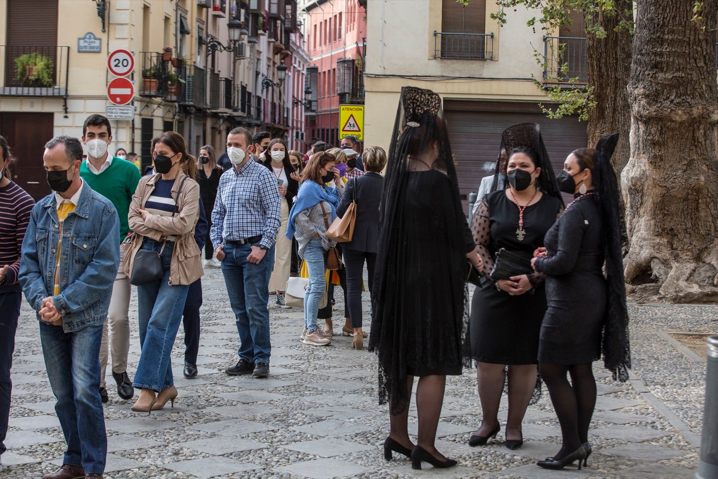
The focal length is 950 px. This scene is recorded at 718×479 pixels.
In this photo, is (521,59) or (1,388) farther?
(521,59)

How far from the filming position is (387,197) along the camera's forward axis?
5410mm

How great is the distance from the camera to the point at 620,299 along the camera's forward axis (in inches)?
213

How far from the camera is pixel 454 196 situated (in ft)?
17.6

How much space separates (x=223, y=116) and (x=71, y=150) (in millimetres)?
39390

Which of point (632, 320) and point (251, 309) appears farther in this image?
point (632, 320)

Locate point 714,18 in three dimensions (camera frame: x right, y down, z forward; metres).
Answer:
(4.67, -2.90, 12.52)

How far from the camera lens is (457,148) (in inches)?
1036

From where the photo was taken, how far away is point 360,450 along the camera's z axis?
5.70 m

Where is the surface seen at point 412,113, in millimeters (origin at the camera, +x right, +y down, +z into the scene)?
(300, -708, 5371)

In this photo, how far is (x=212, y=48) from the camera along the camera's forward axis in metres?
40.3

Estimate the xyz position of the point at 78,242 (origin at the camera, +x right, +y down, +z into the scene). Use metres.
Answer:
(-1.43, 0.02, 4.86)

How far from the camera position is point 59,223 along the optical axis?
490cm

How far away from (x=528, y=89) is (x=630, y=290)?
1385 centimetres

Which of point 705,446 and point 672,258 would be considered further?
point 672,258

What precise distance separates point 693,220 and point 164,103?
23876 mm

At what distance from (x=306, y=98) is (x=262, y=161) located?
223 feet

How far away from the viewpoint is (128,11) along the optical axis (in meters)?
29.9

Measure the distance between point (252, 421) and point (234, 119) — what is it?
41764 millimetres

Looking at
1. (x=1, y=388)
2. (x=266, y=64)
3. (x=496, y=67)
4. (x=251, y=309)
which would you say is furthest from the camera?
(x=266, y=64)

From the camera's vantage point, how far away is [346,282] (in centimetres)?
998

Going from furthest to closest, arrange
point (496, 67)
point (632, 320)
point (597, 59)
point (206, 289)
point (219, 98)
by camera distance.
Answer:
point (219, 98), point (496, 67), point (597, 59), point (206, 289), point (632, 320)

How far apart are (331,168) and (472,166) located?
17028 millimetres
